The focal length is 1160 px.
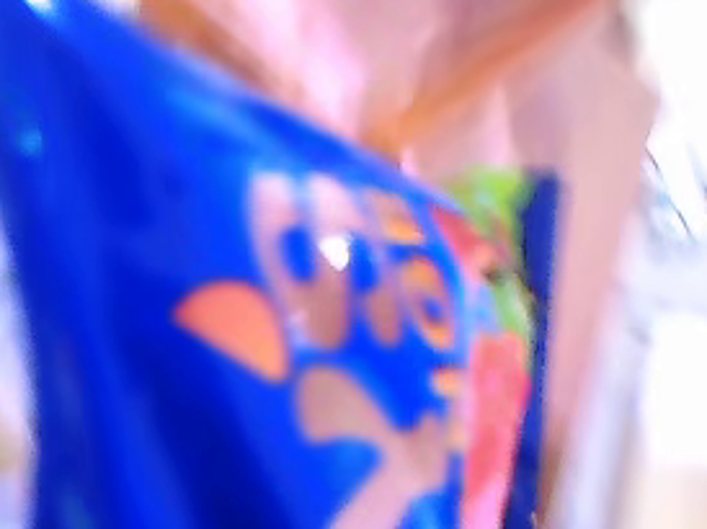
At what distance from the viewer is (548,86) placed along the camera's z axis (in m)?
0.568

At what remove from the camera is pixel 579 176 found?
54.5 centimetres

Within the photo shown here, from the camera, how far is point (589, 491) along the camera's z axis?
17.61 inches

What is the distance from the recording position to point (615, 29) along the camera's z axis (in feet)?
2.069

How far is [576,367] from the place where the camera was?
0.474 metres

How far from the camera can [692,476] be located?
48.7 centimetres
